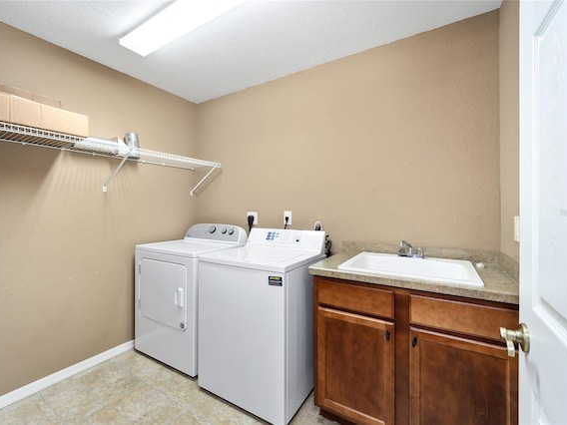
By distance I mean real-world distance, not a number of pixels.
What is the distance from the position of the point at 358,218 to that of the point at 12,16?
261 centimetres

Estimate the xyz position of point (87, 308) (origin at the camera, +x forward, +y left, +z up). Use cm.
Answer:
(209, 154, -76)

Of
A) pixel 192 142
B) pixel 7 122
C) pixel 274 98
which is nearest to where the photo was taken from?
pixel 7 122

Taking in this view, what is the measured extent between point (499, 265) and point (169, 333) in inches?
89.3

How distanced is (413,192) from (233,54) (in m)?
1.69

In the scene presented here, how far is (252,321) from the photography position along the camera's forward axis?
161cm

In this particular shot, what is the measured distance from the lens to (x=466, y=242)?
1.75m

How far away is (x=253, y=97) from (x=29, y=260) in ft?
7.19

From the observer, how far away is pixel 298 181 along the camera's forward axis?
2.36m

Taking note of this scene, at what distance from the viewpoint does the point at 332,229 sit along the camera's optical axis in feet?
7.21

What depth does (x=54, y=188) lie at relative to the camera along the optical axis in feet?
6.25

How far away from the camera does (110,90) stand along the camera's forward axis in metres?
2.24

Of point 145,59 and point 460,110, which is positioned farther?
point 145,59

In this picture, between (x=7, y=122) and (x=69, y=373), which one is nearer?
(x=7, y=122)

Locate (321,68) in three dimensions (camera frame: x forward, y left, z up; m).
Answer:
(2.25, -0.31, 1.19)

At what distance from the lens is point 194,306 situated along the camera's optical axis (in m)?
1.92

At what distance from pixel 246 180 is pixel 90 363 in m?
1.98

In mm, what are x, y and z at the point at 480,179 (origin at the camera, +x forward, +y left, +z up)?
(1706, -1210, 206)

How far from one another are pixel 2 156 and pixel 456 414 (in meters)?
2.87

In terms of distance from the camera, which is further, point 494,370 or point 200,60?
point 200,60

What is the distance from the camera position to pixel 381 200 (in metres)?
2.01

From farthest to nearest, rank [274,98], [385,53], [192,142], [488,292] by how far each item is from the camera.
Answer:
[192,142] → [274,98] → [385,53] → [488,292]

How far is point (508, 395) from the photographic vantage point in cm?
113
